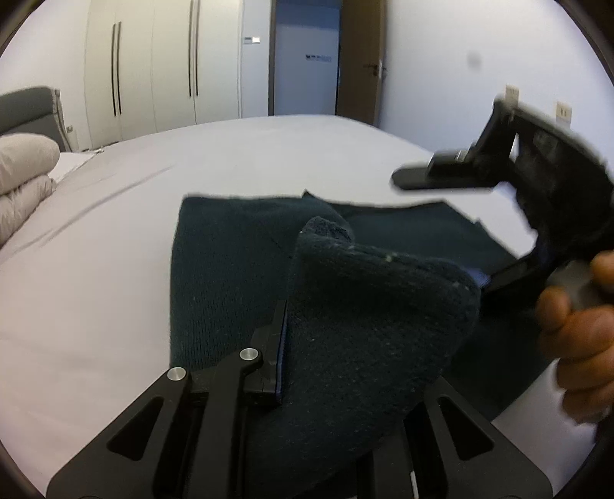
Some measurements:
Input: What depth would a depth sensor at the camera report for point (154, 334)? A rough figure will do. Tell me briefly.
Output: Depth: 164 mm.
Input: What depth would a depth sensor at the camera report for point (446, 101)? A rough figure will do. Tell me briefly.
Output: Depth: 1095 mm.
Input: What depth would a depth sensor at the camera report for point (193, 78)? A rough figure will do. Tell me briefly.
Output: Depth: 1515 mm.
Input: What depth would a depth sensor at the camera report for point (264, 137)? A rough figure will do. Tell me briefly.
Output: Depth: 706 mm.
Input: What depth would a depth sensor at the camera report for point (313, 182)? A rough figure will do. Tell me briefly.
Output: Depth: 405 mm.
